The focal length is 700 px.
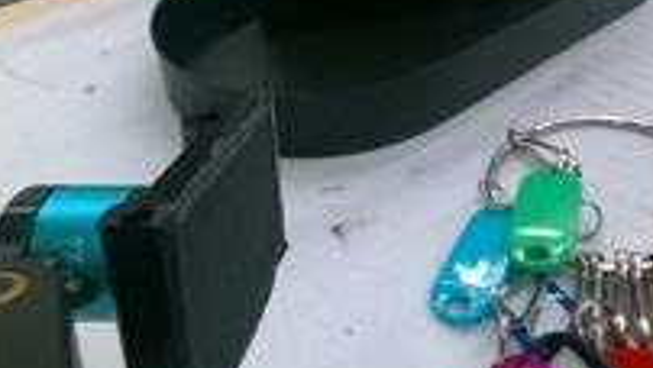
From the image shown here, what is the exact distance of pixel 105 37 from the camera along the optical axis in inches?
14.93

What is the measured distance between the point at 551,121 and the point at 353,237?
9.8cm

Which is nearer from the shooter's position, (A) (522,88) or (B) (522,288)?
(B) (522,288)

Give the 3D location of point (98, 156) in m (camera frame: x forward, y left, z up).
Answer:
(0.302, 0.090, 0.012)

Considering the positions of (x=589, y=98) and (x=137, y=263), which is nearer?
(x=137, y=263)

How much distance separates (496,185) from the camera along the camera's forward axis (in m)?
0.25

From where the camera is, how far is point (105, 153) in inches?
11.92

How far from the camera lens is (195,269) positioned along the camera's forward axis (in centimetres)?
7.8

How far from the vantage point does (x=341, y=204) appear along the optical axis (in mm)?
261

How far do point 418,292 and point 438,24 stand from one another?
17.5 centimetres

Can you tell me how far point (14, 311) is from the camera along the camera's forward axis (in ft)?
0.23

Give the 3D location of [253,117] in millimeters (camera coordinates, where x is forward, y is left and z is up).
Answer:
(98, 9, 9)

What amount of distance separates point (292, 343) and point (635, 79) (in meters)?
0.19

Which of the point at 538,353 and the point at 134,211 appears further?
the point at 538,353

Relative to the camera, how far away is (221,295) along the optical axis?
8.4 cm

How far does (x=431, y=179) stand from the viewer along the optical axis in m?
0.27

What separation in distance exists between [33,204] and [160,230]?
2.4 centimetres
